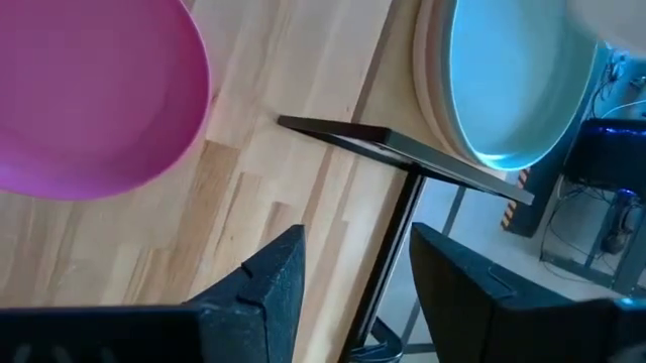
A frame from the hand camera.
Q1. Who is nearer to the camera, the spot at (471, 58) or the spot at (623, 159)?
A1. spot at (471, 58)

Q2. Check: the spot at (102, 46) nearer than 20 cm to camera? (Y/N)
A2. N

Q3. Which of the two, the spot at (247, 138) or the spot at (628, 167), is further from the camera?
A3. spot at (628, 167)

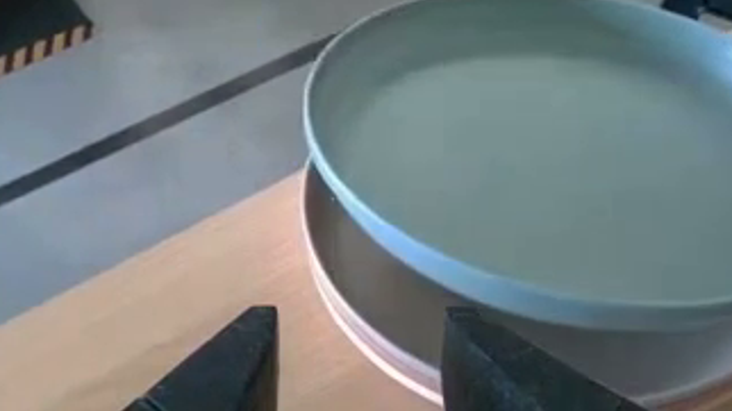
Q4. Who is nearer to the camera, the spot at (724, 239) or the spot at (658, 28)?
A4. spot at (724, 239)

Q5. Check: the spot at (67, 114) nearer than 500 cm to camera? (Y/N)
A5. Y

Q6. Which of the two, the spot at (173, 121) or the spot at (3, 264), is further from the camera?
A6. spot at (173, 121)

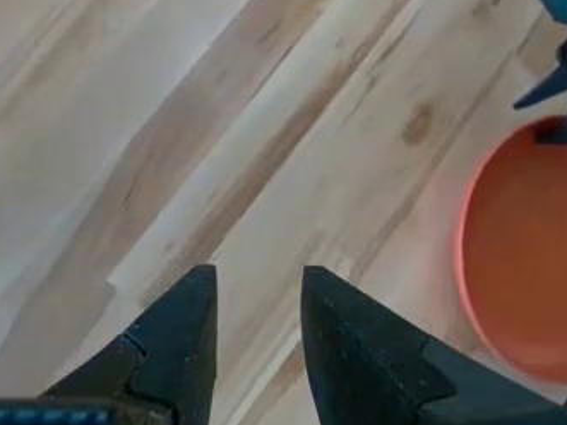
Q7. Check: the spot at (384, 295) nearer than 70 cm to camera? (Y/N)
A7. Y

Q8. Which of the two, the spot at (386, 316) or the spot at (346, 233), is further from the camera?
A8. spot at (346, 233)

